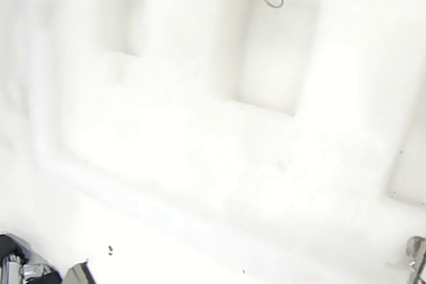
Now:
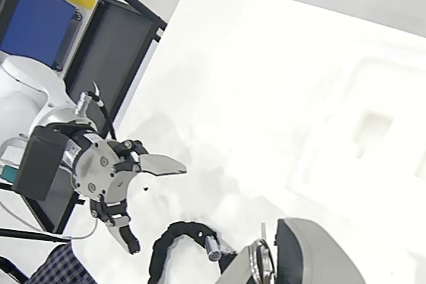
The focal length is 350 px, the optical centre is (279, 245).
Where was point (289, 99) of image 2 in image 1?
out of view
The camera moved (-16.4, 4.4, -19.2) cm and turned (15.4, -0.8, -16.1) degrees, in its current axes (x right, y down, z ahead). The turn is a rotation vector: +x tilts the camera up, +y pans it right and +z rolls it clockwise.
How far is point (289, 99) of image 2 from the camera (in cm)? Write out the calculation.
In image 1: out of view, so can't triangulate
Depth by eye ≈ 50.6 cm
